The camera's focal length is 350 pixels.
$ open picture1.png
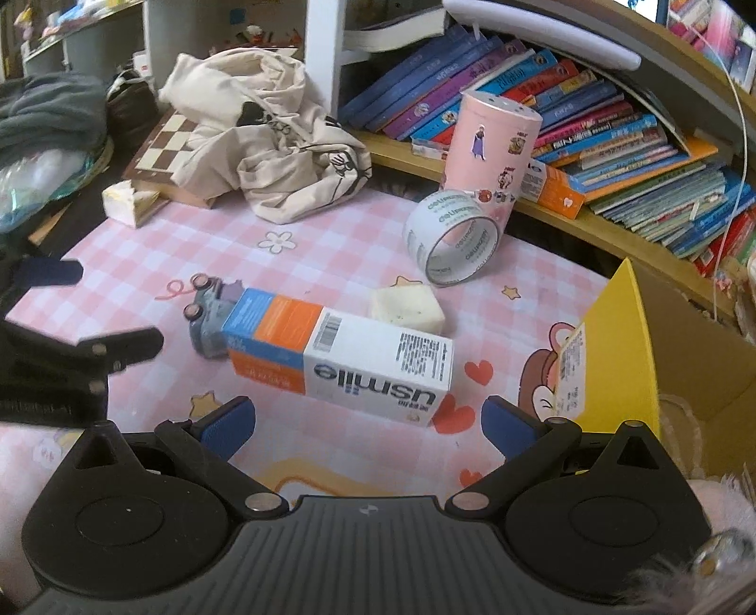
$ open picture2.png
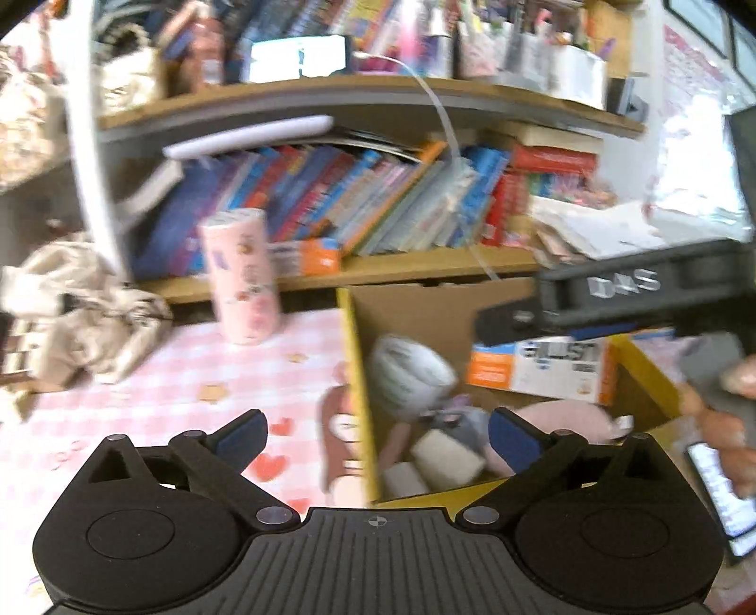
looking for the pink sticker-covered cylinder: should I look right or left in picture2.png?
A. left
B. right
A.

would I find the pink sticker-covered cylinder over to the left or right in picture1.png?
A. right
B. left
A.

